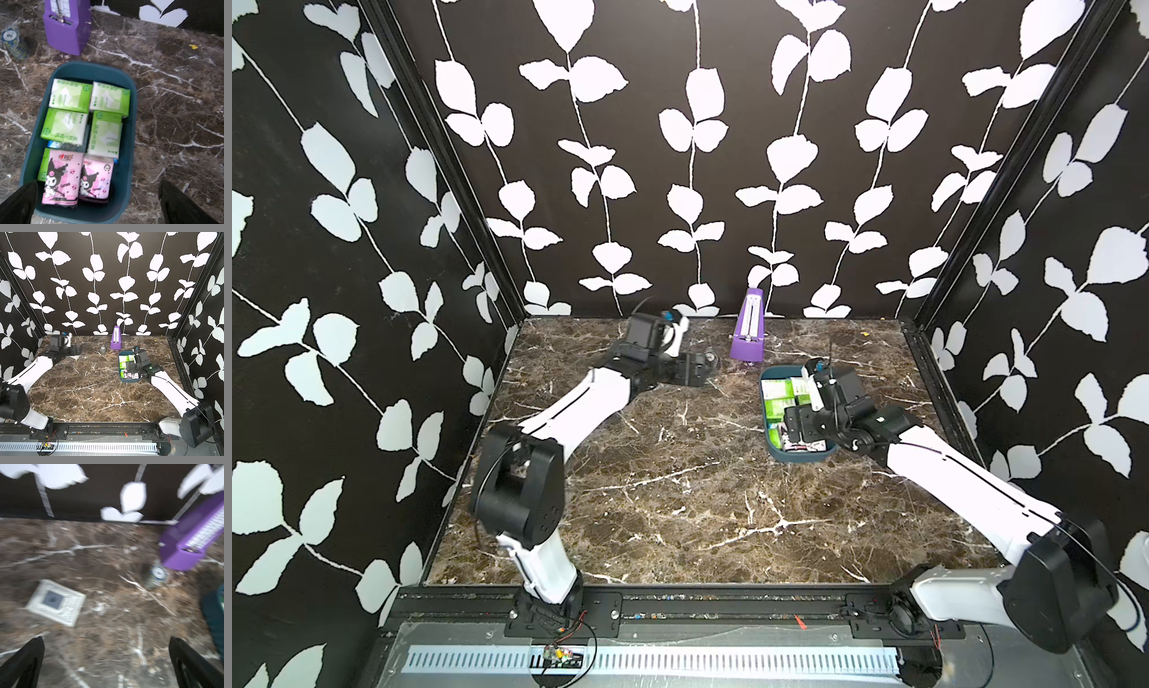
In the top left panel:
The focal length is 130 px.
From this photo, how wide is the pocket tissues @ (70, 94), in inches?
2.0 in wide.
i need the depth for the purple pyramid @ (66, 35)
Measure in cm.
About 28.0 cm from the camera.
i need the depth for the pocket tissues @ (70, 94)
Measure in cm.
I'd estimate 22.6 cm.
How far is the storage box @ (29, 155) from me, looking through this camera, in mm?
Approximately 196 mm.
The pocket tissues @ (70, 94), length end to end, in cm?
Roughly 7.2 cm.
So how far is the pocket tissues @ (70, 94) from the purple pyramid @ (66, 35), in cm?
Roughly 14.4 cm in a straight line.
